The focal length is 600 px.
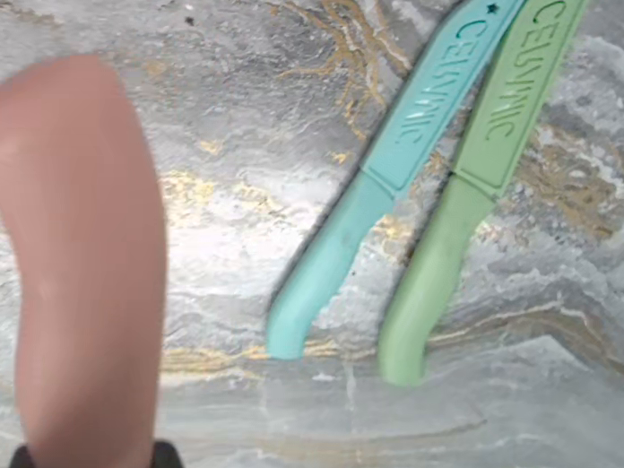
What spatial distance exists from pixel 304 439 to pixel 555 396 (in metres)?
0.105

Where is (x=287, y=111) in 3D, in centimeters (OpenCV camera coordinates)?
(-1.1, -4.7, 25.3)

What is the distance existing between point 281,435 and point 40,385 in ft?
0.823

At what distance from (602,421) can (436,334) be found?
0.237 feet

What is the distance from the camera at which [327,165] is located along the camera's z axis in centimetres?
26.3

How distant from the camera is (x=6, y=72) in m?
0.236

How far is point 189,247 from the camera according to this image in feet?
0.901

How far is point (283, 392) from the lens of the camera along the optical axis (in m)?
0.307

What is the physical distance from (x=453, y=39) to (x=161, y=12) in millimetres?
109

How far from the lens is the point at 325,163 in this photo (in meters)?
0.263

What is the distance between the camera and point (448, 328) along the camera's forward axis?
0.296 meters

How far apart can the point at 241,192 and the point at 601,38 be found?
13.7cm

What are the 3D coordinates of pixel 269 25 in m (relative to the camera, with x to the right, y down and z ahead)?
(-0.016, -0.076, 0.238)

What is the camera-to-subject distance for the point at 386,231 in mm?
277

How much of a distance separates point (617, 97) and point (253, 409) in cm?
19.0

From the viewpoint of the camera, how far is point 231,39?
0.783ft

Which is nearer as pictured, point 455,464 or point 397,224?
point 397,224

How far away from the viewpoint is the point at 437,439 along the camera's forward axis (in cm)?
31.9

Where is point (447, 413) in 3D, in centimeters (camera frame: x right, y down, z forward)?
(5.2, 7.1, 31.3)
